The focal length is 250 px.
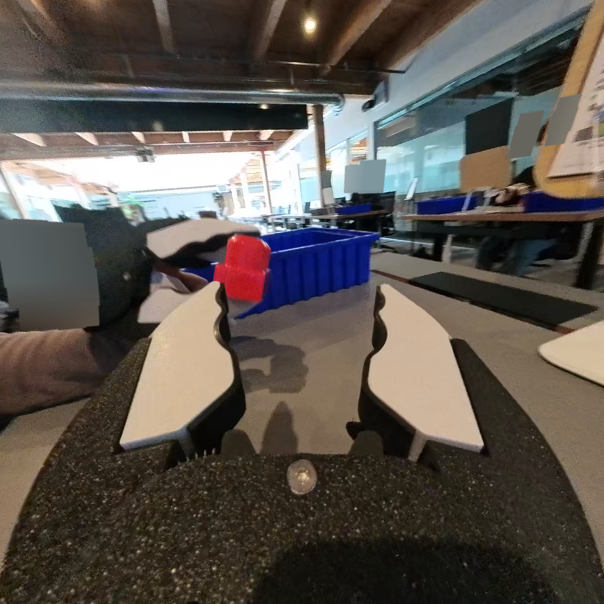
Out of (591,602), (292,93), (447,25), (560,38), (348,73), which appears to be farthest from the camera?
(348,73)

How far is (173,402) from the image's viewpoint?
6.6 cm

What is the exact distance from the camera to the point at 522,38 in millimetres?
2865

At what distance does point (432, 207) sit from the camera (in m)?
2.009

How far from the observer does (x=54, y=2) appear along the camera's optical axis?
280.0cm

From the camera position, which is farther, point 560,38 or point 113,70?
point 113,70

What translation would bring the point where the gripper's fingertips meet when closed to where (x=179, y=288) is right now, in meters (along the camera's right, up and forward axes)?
(-0.106, 0.002, 0.078)

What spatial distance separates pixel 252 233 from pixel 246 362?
0.559ft

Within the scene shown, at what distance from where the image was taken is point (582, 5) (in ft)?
7.929

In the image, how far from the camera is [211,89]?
3923mm

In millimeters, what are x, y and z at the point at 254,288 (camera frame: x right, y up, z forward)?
(-31, 9, 162)

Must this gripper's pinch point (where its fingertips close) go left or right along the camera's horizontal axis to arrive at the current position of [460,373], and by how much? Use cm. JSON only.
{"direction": "right", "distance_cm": 4.7}

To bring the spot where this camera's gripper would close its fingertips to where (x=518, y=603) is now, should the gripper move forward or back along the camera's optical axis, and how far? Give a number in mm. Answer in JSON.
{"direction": "back", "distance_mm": 107}

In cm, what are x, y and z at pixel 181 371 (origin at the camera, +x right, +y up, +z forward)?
(-3.6, -2.0, 7.5)

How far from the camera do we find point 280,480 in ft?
0.157

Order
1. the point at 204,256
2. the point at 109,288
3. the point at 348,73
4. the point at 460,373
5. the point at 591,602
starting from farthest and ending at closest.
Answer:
the point at 348,73
the point at 204,256
the point at 109,288
the point at 460,373
the point at 591,602

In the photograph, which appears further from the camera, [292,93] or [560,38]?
[292,93]

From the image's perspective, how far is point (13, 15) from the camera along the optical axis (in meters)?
2.698

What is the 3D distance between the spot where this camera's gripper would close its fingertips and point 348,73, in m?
6.393

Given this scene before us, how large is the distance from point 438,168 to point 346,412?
5.226 m

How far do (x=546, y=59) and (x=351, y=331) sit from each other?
4796 millimetres

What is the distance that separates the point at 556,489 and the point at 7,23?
17.200 feet

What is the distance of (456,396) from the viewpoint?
68 millimetres

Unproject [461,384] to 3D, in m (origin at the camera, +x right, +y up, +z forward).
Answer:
(0.045, -0.023, 0.071)

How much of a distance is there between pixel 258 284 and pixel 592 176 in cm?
35.7

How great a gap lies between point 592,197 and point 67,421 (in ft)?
1.877

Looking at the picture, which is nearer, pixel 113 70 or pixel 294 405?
pixel 294 405
